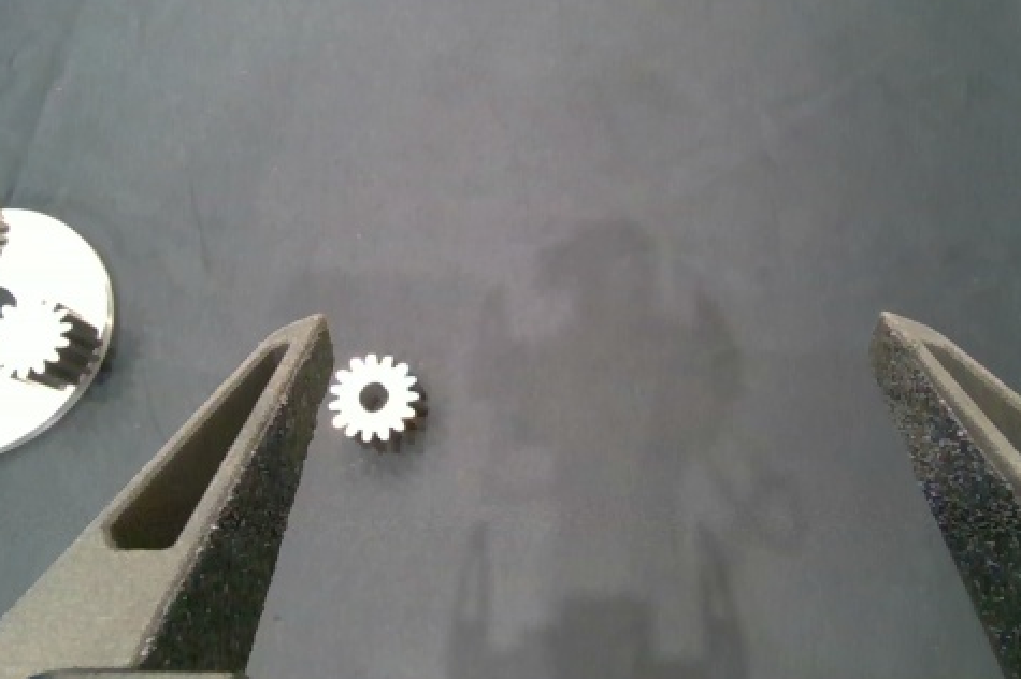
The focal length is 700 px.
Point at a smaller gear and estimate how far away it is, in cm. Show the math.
Pixel: (377, 398)
Opposite edges: (370, 441), (380, 360)
Size in pixels = √((380 - 370)² + (441 - 360)²) = 82 px
Actual size ≈ 3.9 cm
Distance = focal length · actual size / size in pixels = 700 · 3.9 / 82 = 33.3 cm
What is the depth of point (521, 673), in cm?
31.6
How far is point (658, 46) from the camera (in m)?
0.412
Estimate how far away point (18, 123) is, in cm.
41.3
